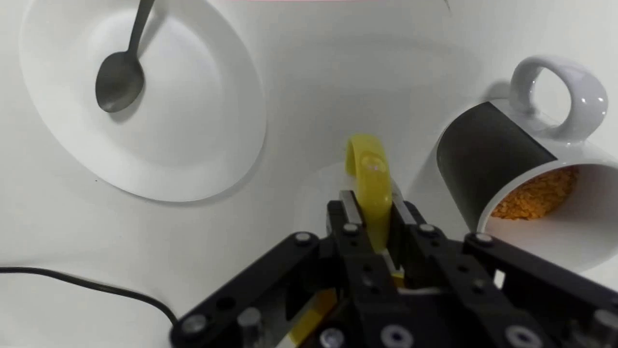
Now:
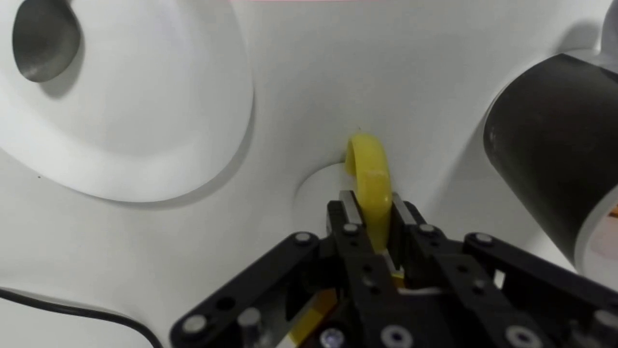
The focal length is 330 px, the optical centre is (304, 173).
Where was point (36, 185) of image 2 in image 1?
[94, 187]
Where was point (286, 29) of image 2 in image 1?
[292, 80]
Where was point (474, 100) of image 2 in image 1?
[429, 131]
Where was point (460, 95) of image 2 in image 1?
[418, 128]
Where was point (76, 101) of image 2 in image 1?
[134, 125]
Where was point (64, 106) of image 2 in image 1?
[125, 129]
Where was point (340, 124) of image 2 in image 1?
[330, 146]
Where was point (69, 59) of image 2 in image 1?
[133, 98]
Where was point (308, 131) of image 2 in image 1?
[306, 151]
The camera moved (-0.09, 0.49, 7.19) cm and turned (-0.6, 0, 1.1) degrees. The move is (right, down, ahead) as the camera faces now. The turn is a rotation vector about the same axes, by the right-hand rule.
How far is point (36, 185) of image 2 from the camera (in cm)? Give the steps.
Match in image 1: (94, 187)
Lens distortion: small
Without the rotation = (94, 187) rotated by (0.6, 0, -1.1) degrees = (94, 188)
Disparity in x = 94 − 36 = 58 px
Pixels from centre = 94 − 304 = -210 px
Depth = (focal length × move right − pixels from centre × move ahead) / disparity = (330 × (-0.09) − (-210) × 7.19) / 58 = (-29.7 − (-1509.9)) / 58 = 1480.2 / 58 = 25.5 cm
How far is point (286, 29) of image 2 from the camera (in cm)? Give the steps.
Match in image 1: (292, 80)
Lens distortion: small
Without the rotation = (292, 80) rotated by (0.6, 0, -1.1) degrees = (290, 77)
Disparity in y = 77 − 29 = 48 px
Pixels from centre = 77 − 173 = -96 px
Depth = (focal length × move down − pixels from centre × move ahead) / disparity = (330 × 0.49 − (-96) × 7.19) / 48 = (161.7 − (-690.24)) / 48 = 851.94 / 48 = 17.7 cm
